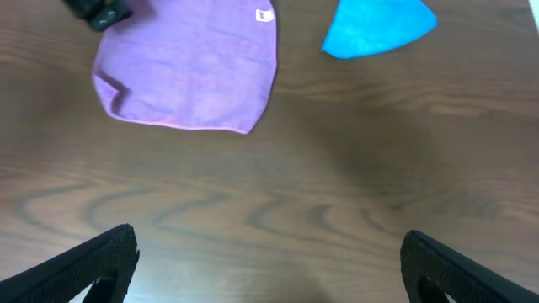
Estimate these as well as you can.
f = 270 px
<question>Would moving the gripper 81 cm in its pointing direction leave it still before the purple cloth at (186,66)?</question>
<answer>No</answer>
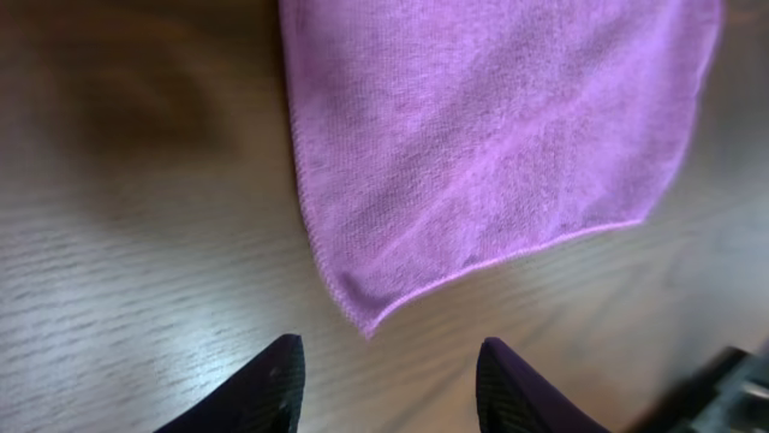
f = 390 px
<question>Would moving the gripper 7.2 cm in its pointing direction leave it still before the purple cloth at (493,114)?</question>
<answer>Yes</answer>
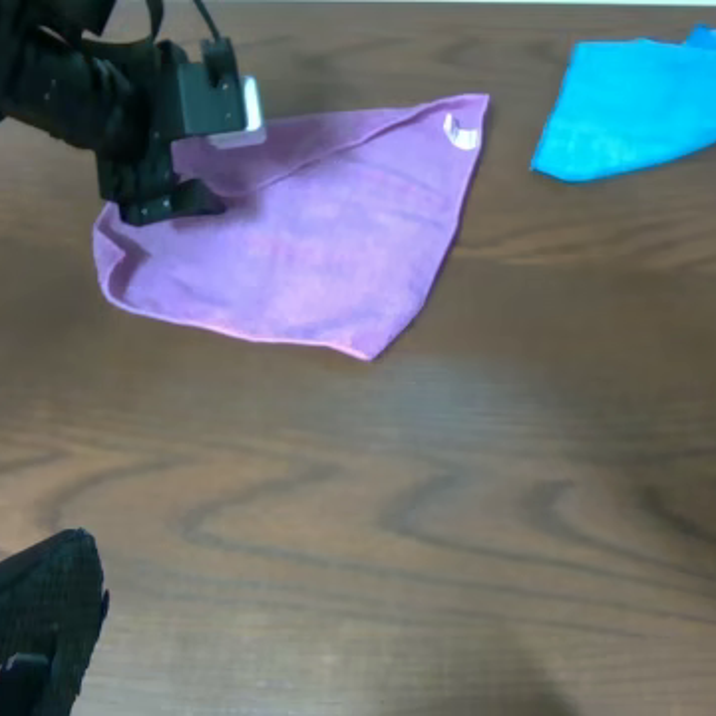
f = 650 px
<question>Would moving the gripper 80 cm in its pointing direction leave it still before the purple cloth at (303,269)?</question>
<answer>No</answer>
